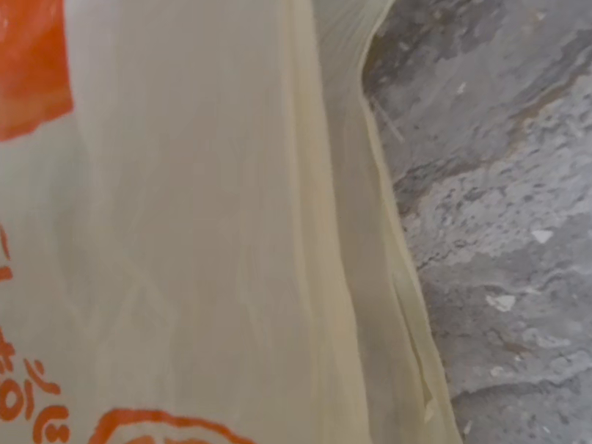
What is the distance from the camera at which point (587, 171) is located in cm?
12.4

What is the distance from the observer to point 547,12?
0.13m

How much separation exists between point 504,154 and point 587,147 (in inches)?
0.81

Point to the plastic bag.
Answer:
(186, 217)

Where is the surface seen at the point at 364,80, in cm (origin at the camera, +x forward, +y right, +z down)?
(14.8, 2.1, -3.8)

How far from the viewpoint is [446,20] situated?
142 millimetres

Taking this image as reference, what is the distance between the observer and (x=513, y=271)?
4.99 inches

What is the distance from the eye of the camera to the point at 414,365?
0.431ft

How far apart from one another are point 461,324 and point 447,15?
81 mm

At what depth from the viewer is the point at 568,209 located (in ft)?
0.41

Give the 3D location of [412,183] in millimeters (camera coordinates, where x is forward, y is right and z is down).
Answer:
(139, 33, -10)

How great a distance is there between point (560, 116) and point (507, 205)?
2.5 cm

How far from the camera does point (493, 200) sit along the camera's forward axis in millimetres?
131

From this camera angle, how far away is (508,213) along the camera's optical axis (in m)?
0.13

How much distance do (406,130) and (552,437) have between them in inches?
3.44
